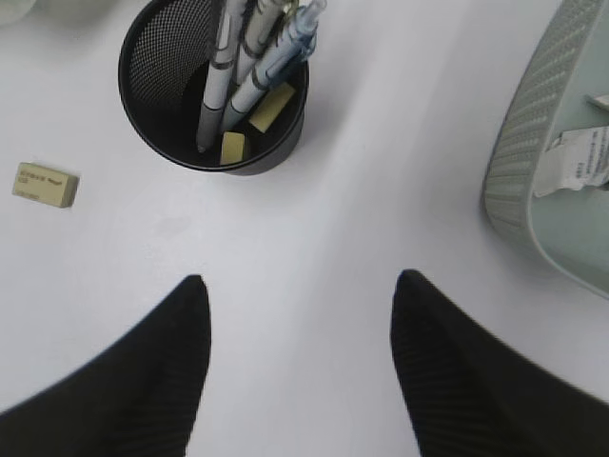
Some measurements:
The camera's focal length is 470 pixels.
Q: width of the loose eraser? No need to be exact. Tell me briefly.
A: Probably around 22 mm.
Q: Please tell me whether the basket or the loose eraser is farther from the camera. Answer in a sentence.
A: I'd go with the loose eraser.
Q: The pen holder — depth? No need to be exact. Answer in a sentence.
A: It's 234 mm away.
